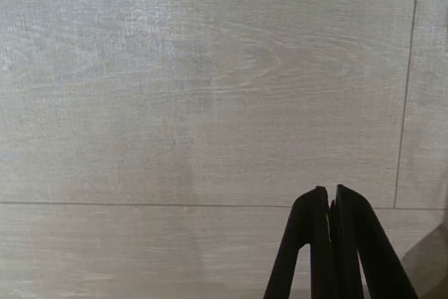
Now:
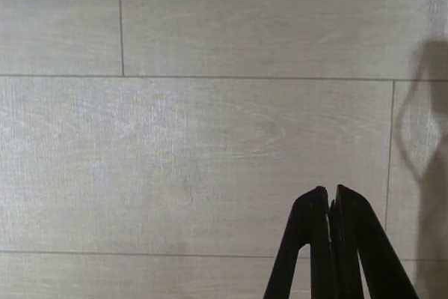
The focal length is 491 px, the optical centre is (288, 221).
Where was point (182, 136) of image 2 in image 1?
[158, 67]
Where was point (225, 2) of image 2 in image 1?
out of view
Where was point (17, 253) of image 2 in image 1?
out of view
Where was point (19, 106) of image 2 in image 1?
out of view
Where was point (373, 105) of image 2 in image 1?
[389, 26]
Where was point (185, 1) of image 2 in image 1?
out of view
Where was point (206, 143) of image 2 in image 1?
[186, 75]
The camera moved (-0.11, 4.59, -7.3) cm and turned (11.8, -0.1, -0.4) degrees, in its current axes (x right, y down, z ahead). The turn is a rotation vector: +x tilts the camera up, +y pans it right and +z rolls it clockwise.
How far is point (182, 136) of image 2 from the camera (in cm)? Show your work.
Match in image 1: (158, 67)
Lens distortion: small
Without the rotation = (158, 67) rotated by (-11.8, 0.1, 0.4) degrees = (165, 172)
Shift in y = 172 - 136 = 36 px
Pixels from centre = 172 - 221 = -49 px
Depth = (focal length · move down - pixels from centre · move ahead) / shift = (491 · 4.59 - (-49) · (-7.3)) / 36 = (2253.69 - 357.7) / 36 = 1895.99 / 36 = 52.7 cm
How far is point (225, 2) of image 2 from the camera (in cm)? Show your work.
Match in image 1: out of view, so can't triangulate
Depth ≈ 50.2 cm
